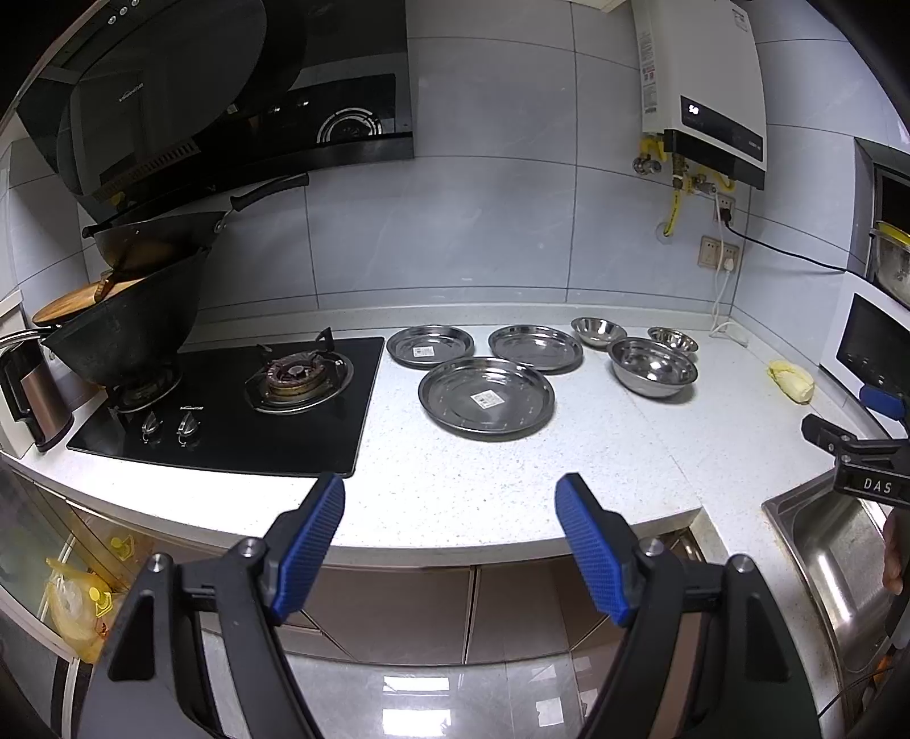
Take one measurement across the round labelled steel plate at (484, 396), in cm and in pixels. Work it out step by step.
Actual size ≈ 20.3 cm
Opposite edges: (420, 382), (552, 410)
Apparent size = sqrt((552 - 420)^2 + (410 - 382)^2) = 135 px
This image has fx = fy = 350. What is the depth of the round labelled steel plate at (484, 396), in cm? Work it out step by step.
Depth = focal length * actual size / apparent size = 350 * 20.3 / 135 = 52.6 cm
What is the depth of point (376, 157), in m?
0.528
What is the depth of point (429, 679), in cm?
69.7
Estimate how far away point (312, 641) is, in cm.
57.6
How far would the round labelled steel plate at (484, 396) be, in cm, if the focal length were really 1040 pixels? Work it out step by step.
Depth = focal length * actual size / apparent size = 1040 * 20.3 / 135 = 156.4 cm
